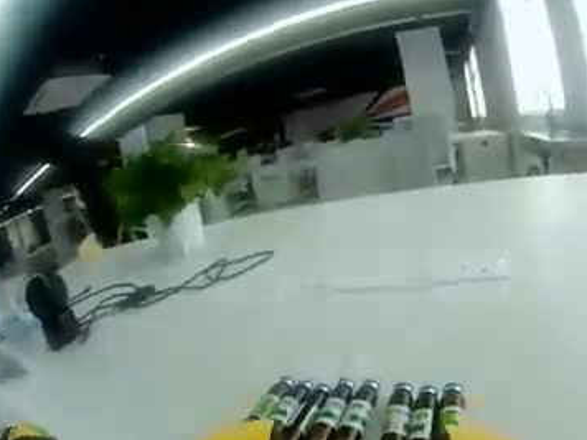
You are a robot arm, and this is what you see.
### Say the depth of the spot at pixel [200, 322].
Around 47.8 centimetres

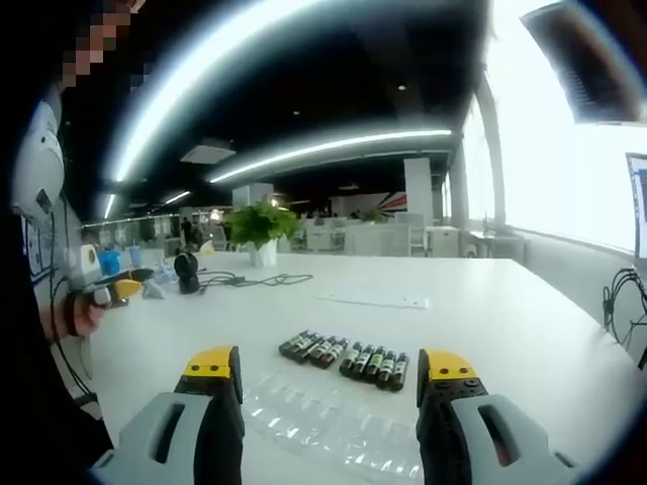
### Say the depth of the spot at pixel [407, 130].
Around 336.7 centimetres

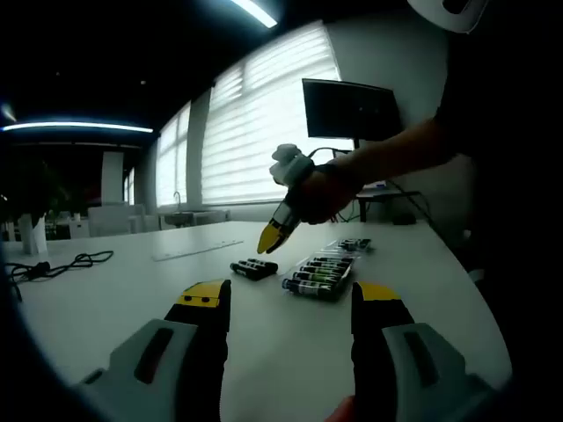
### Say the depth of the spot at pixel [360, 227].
Around 76.6 centimetres

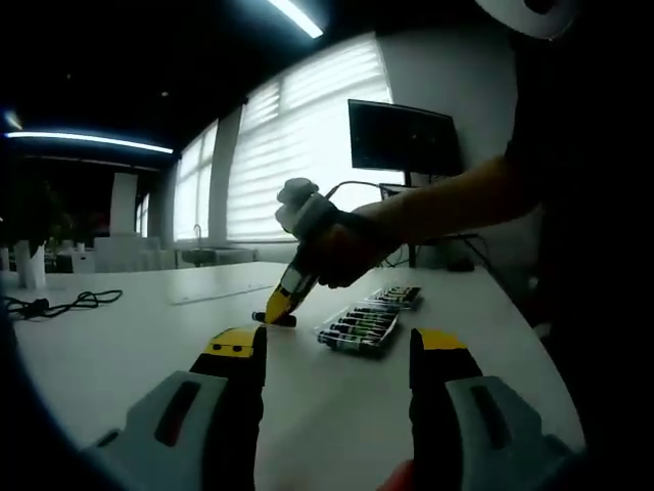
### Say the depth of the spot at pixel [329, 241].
Around 25.5 centimetres

